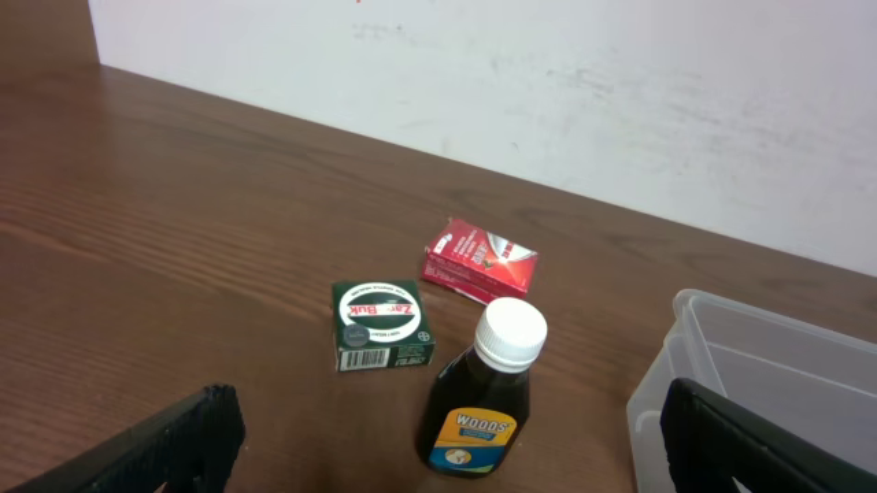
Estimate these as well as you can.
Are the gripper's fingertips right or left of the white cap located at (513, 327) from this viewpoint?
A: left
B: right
A
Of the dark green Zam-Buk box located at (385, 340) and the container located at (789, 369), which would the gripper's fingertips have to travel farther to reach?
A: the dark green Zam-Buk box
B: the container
B
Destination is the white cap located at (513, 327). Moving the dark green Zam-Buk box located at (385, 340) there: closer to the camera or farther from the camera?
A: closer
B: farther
A
